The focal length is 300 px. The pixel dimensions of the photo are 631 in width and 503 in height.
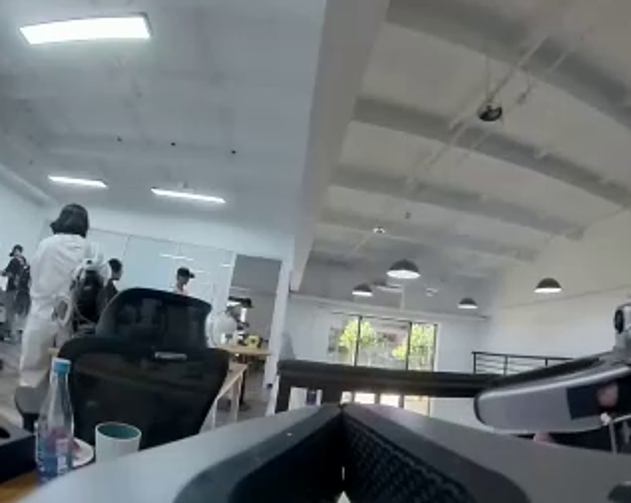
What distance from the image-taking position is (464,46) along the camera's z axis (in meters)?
2.032

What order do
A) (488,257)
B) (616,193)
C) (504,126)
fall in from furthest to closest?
(488,257) → (616,193) → (504,126)

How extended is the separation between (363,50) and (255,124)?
3.197m

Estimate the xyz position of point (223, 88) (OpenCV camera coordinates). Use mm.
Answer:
(-1109, -1947, 3299)

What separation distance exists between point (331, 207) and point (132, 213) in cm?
379.5

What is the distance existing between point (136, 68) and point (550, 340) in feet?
26.608

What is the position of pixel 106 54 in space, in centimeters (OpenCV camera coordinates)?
(-242.8, -226.2, 275.1)

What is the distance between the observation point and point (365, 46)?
3.352 ft

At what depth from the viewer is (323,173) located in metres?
2.040

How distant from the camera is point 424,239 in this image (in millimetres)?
5692

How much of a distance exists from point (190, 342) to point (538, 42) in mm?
2874

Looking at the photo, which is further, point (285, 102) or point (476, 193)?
point (476, 193)

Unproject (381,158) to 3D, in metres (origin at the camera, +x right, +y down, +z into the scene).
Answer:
(0.974, -1.415, 4.333)

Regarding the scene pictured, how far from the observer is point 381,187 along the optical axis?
186.48 inches

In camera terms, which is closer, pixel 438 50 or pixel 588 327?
pixel 438 50

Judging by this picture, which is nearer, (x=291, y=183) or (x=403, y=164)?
(x=403, y=164)

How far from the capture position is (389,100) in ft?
10.561

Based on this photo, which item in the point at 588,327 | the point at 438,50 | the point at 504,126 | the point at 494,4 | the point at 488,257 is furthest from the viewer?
the point at 488,257

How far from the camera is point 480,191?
4669 millimetres

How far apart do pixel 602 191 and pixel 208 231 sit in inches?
271.63

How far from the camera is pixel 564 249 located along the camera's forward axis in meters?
5.114

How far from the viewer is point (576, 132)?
9.534ft

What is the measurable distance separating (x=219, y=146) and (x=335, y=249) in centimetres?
291.0
